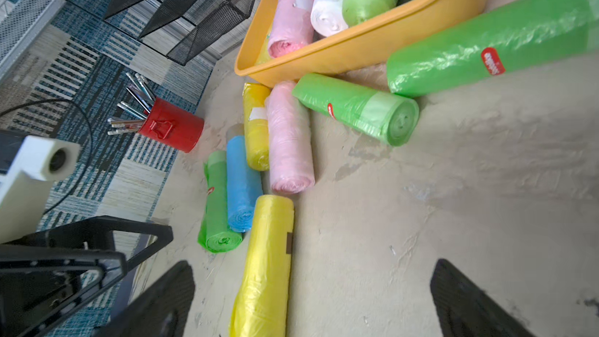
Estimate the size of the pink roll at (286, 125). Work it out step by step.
Physical size ~ 14.0 cm
Edges: (282, 82), (293, 193)
Size in pixels = sqrt((293 - 282)**2 + (193 - 82)**2) = 112 px
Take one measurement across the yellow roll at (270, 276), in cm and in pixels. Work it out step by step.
Physical size ~ 4.4 cm
Edges: (244, 275), (289, 278)
Size in pixels = sqrt((289 - 244)**2 + (278 - 275)**2) = 45 px
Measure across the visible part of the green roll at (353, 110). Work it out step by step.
Physical size ~ 3.9 cm
Edges: (349, 126), (360, 85)
Size in pixels = sqrt((360 - 349)**2 + (126 - 85)**2) = 42 px
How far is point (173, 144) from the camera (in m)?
0.592
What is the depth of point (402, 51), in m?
0.218
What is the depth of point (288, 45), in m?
0.308
